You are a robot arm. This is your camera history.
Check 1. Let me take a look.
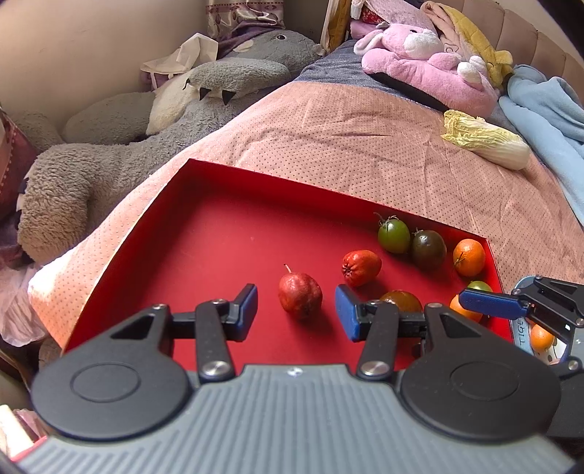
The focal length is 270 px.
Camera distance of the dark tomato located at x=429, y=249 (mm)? Around 225 millimeters.
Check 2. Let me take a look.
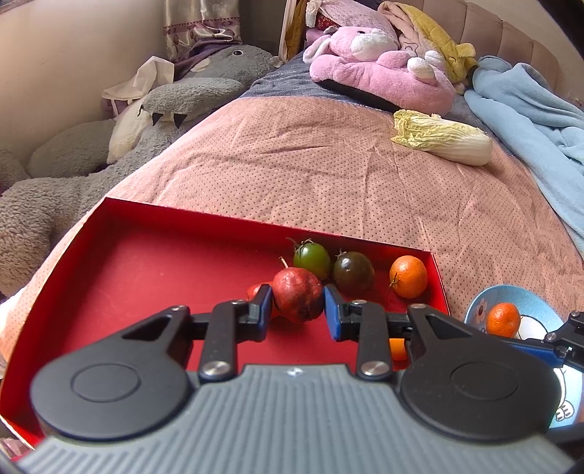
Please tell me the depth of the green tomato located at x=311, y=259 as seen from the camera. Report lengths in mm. 221 millimeters from the camera.
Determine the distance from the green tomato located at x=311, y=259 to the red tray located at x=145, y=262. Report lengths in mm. roughly 149 millimeters
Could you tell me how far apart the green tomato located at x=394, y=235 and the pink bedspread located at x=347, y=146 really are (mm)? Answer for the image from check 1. 177 millimeters
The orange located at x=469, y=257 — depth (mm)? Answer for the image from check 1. 226 millimeters, roughly.
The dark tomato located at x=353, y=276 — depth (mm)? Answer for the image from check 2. That's 210 millimeters.
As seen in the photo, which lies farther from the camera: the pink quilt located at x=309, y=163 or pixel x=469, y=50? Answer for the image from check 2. It would be pixel x=469, y=50.
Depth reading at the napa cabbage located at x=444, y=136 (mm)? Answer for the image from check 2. Looks like 419 millimeters.
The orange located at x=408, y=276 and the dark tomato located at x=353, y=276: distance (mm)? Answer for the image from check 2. Roughly 50 millimeters.
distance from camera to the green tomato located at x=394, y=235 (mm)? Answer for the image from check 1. 237 millimeters.
